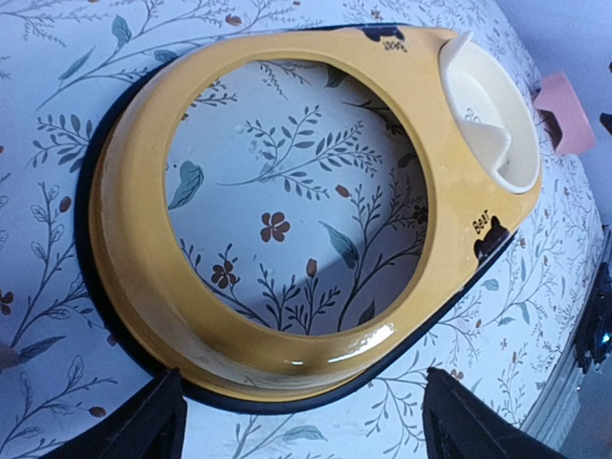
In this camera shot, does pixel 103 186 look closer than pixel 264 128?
Yes

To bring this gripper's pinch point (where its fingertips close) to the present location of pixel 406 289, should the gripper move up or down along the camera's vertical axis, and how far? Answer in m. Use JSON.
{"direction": "up", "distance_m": 0.022}

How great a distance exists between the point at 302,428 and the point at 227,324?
0.092 meters

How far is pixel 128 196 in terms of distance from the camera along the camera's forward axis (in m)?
0.101

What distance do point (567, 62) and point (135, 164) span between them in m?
0.632

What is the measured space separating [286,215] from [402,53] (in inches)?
4.71

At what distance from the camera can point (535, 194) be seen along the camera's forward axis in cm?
21.4

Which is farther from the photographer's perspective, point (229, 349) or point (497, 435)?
point (229, 349)

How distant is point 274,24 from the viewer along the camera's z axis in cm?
19.5

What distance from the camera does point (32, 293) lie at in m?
0.112

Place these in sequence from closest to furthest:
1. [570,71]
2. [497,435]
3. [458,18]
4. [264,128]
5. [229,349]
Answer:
1. [497,435]
2. [229,349]
3. [264,128]
4. [458,18]
5. [570,71]

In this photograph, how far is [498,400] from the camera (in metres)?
0.217

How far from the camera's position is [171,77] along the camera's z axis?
11.6 centimetres

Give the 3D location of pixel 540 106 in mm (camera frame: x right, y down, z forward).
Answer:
(323, -161, 342)

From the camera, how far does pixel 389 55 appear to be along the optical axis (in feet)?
0.543

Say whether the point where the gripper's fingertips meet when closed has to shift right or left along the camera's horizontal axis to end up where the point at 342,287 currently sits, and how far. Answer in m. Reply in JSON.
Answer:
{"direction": "right", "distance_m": 0.022}

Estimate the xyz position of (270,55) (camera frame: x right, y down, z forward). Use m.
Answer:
(-0.015, -0.078, 0.136)

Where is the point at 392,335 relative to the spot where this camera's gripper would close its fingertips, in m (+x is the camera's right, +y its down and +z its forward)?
(0.038, -0.004, 0.038)

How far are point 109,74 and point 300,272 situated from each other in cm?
15.2

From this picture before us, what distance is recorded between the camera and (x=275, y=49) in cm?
13.6

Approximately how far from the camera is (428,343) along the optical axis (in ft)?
0.639

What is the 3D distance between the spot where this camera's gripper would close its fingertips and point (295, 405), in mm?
70

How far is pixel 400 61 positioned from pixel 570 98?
344 millimetres

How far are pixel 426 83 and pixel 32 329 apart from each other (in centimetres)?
24.8

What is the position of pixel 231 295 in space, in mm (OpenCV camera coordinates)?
(-34, 34, 152)

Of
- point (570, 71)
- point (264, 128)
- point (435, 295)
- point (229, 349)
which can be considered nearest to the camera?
point (229, 349)

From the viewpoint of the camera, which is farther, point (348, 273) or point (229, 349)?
point (348, 273)
